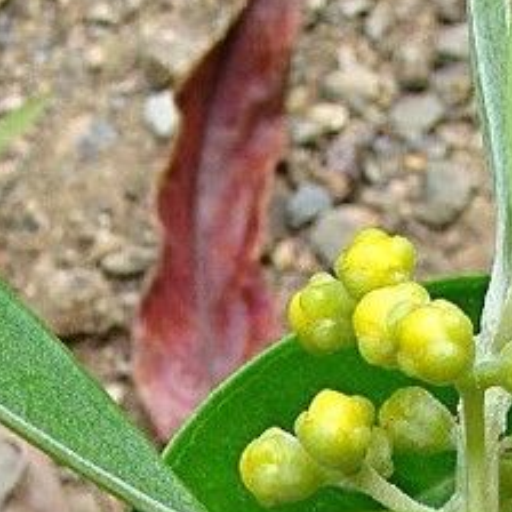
Query: Judging from the image, how far is the curled dead leaf at pixel column 227, row 179 from the cluster of yellow buds at pixel column 344, row 442? Tell me briefly.
Result: Somewhere around 10.4 inches.
Query: Give me the depth of the flower cluster at pixel column 430, row 426. Answer in a sentence.
Result: It's about 14.7 inches away.
Query: If I'm looking through this camera, how far away is the curled dead leaf at pixel column 227, row 179? Tell me briefly.
Result: Close to 24.4 inches.
Query: Please determine how far apart the flower cluster at pixel column 430, row 426 and pixel column 289, row 5 are. Tell me briefly.
Result: ~11.2 inches
Query: Is it more than 10 inches from the camera to the cluster of yellow buds at pixel column 344, row 442?
Result: yes
Query: How far back from the lens is pixel column 355, row 435? Tell me briefly.
Result: Close to 14.3 inches.
